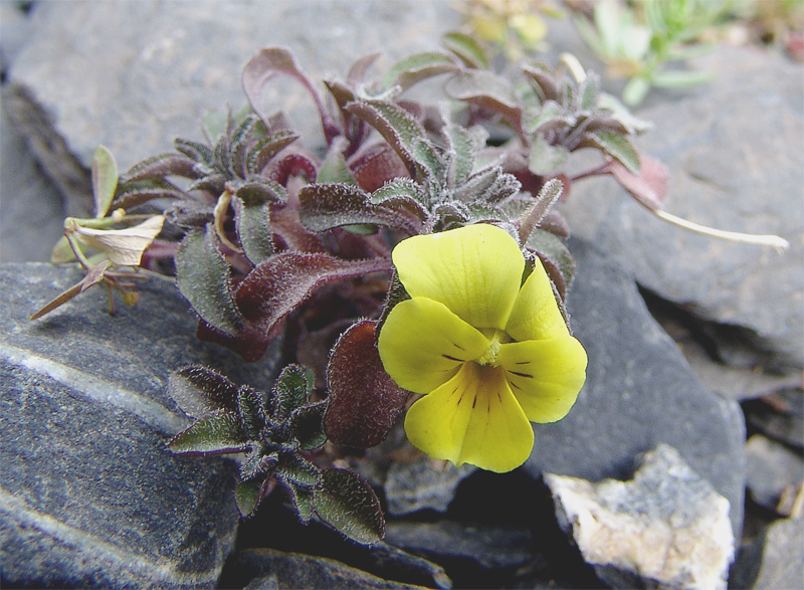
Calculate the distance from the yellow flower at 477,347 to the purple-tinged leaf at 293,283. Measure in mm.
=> 24 mm
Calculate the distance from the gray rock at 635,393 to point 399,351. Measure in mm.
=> 47 mm
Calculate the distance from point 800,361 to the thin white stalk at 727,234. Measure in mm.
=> 35 mm
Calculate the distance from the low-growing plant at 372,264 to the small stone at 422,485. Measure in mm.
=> 29 mm
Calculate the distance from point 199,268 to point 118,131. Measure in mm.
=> 47 mm
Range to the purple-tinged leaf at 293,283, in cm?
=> 9.1 cm
